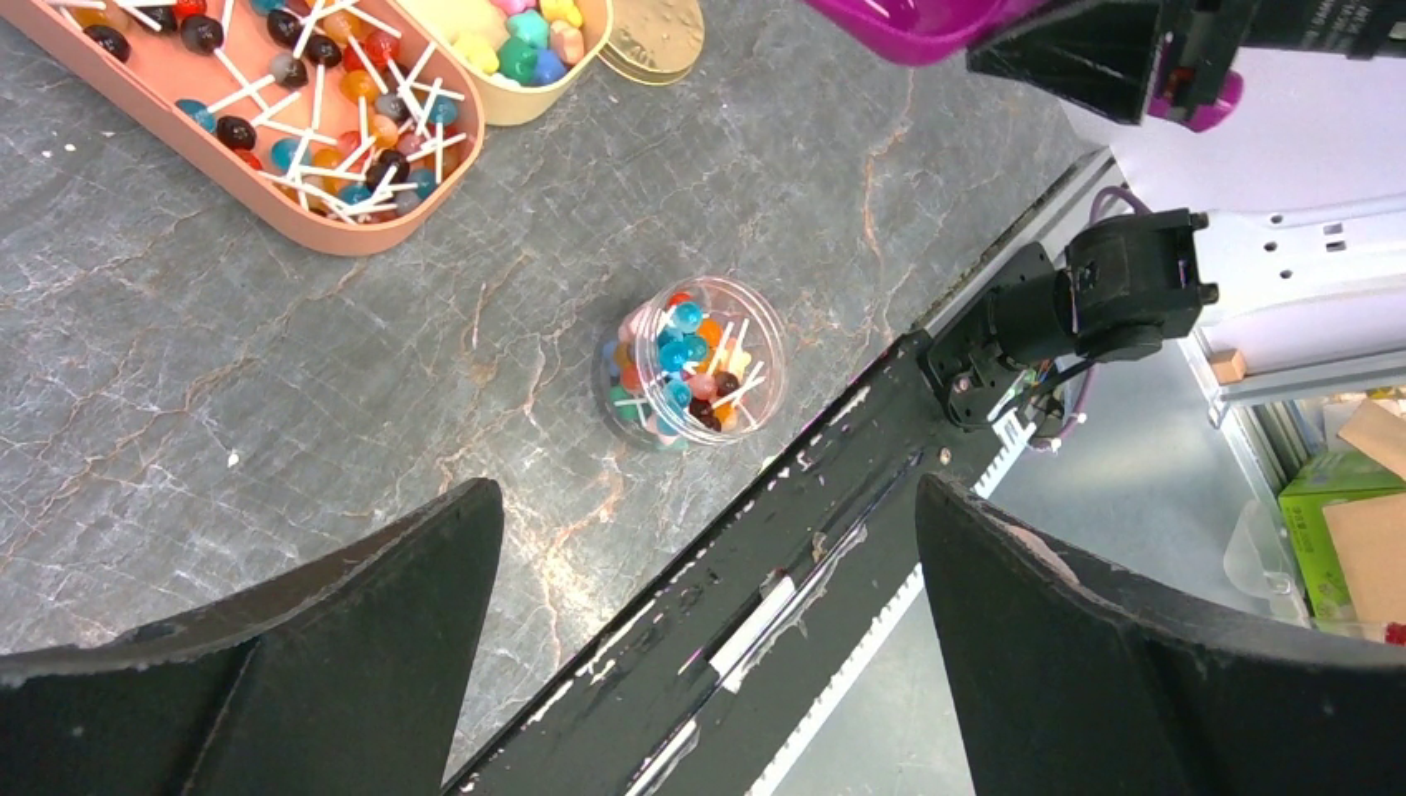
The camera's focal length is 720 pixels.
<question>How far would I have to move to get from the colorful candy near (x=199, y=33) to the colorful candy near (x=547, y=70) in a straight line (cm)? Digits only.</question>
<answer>14.7</answer>
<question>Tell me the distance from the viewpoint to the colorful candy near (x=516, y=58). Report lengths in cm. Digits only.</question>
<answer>35.5</answer>
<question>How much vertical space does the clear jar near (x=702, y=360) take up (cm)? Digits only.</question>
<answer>5.7</answer>
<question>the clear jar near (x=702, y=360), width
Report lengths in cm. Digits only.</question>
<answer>8.1</answer>
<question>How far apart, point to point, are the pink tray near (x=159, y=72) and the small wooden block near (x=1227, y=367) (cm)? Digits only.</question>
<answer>90.3</answer>
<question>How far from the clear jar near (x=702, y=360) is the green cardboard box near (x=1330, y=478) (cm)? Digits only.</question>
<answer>80.6</answer>
